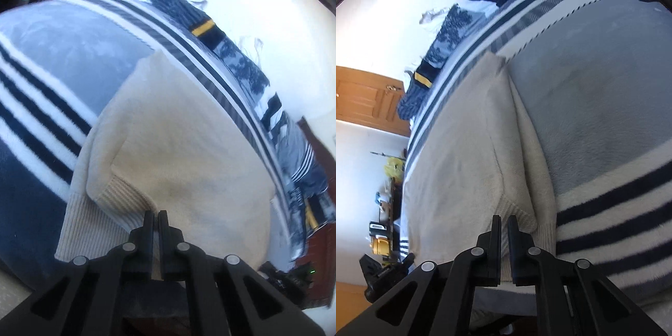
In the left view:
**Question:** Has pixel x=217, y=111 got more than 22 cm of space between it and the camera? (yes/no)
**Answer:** yes

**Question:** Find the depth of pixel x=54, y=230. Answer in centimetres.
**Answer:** 9.5 cm

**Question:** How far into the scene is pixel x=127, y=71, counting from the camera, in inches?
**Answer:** 8.0 in

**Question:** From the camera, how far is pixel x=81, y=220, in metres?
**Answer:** 0.108 m

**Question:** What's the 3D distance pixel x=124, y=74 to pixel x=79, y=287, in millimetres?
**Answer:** 243 mm

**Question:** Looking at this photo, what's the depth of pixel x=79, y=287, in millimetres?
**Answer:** 42 mm

